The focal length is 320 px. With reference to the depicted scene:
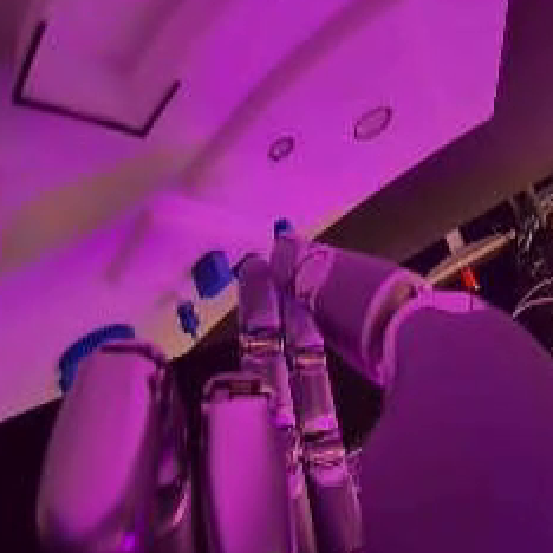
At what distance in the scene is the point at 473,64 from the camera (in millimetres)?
147

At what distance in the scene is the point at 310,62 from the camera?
0.382 ft

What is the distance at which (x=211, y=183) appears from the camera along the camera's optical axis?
153mm

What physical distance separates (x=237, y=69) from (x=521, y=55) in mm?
170

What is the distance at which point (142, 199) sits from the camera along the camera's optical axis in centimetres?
13.8

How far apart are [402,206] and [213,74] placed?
265 mm

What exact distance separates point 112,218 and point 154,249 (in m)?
0.04

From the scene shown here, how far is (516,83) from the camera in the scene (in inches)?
6.79

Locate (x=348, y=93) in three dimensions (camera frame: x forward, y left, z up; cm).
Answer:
(14.0, -2.9, 6.9)

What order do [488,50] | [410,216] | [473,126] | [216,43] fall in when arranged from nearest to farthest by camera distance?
1. [216,43]
2. [488,50]
3. [473,126]
4. [410,216]

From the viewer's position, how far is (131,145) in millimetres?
112

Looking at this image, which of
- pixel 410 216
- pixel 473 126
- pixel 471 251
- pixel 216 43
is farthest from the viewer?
pixel 471 251

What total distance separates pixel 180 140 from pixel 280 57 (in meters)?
0.04

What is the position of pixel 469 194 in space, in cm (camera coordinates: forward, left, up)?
(37.6, -25.0, 10.1)

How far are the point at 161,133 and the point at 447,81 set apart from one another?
147mm

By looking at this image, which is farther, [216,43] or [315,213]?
[315,213]

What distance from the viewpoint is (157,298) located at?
0.728 feet

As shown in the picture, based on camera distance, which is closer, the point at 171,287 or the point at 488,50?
the point at 488,50

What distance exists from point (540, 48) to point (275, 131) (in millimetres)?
170

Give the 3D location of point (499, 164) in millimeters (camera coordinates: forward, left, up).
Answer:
(309, -249, 122)

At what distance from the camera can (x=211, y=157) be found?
0.14 m

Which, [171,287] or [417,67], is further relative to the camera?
[171,287]

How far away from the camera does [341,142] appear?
171 millimetres
